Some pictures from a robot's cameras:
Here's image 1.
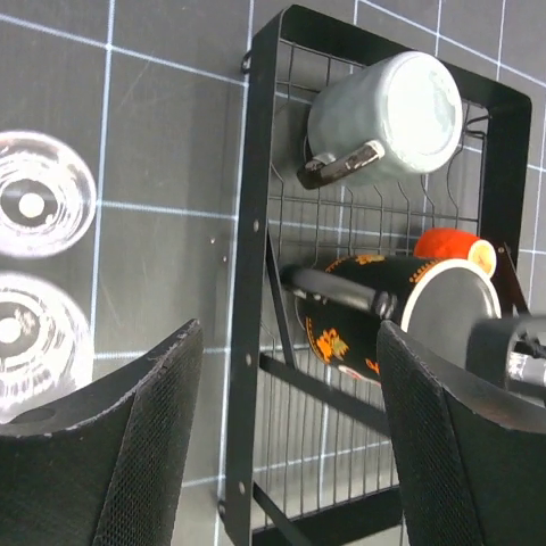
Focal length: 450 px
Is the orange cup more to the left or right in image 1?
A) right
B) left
A
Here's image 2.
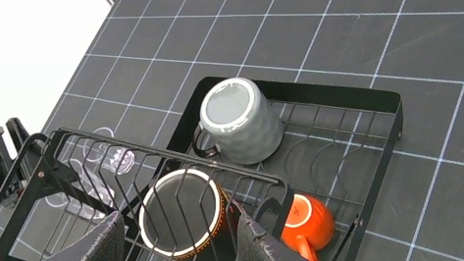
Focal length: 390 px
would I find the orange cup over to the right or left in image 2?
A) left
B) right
B
